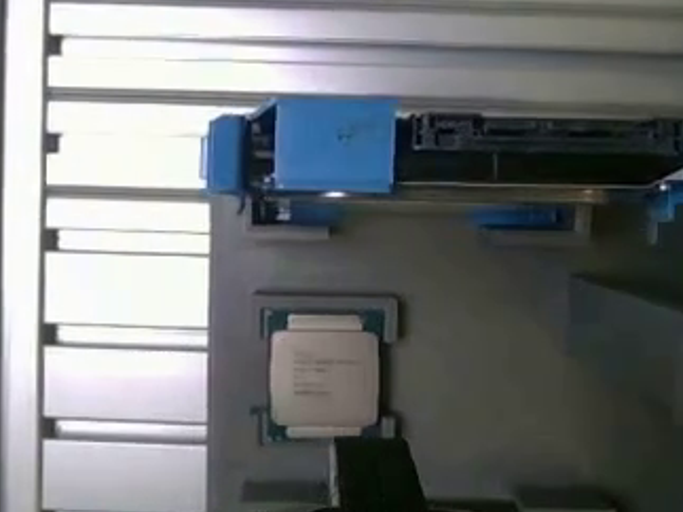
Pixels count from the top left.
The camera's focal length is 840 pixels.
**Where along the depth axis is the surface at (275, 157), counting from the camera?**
0.180 m

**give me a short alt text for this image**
Wrist-camera view of a processor in a grey holder, with a blue and black part above it and slotted metal rails alongside.

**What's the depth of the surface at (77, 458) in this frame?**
0.345 m

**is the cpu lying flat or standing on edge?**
It's lying flat with its metal lid facing the camera.

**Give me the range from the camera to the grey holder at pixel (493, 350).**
0.340 m

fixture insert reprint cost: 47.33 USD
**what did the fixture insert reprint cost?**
47.33 USD

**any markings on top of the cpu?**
Yes, there are a few lines of small, faint printed text on its metal lid.

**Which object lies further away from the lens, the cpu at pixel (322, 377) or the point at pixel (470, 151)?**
the cpu

